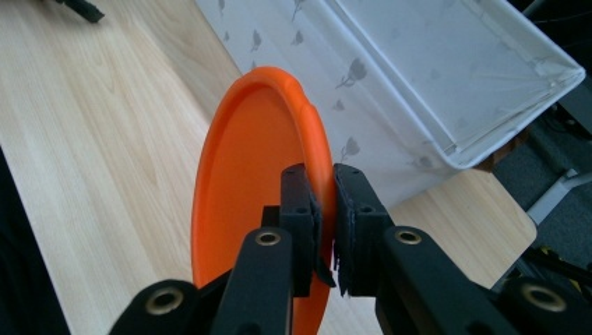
**The surface at (278, 30) from the surface at (441, 221), distance? A rough figure will do. Spell it out.**
thirty-four centimetres

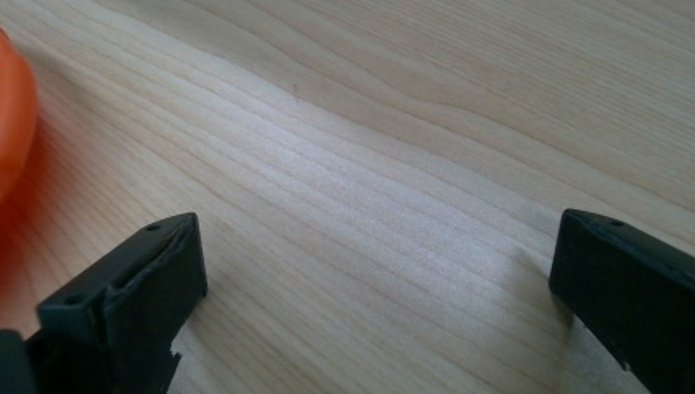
**The surface at (356, 30) from the surface at (257, 127), distance? A rough figure will do. Spell it out.**
six centimetres

